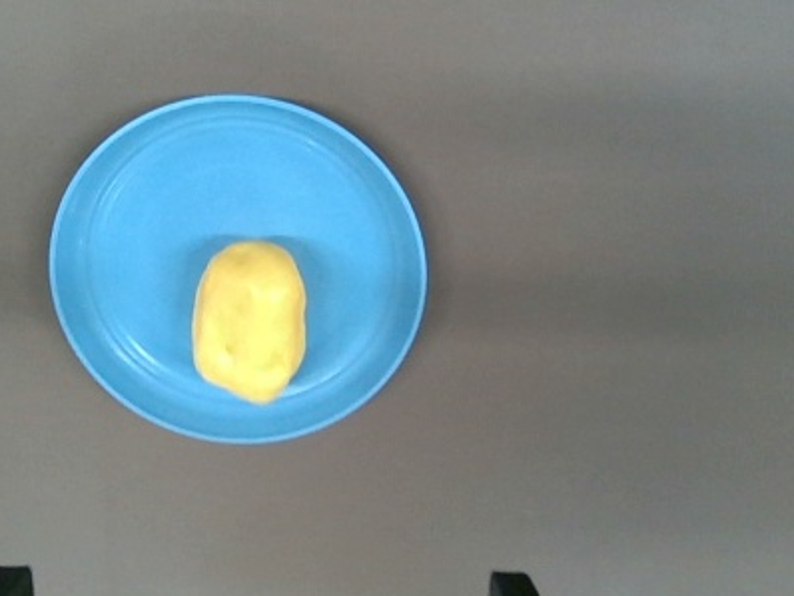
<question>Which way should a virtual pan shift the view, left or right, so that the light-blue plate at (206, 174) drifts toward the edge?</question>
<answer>right</answer>
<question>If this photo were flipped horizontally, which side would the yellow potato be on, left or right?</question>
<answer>right</answer>
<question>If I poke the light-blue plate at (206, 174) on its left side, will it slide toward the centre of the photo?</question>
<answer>yes</answer>
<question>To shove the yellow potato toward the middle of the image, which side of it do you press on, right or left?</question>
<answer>left</answer>
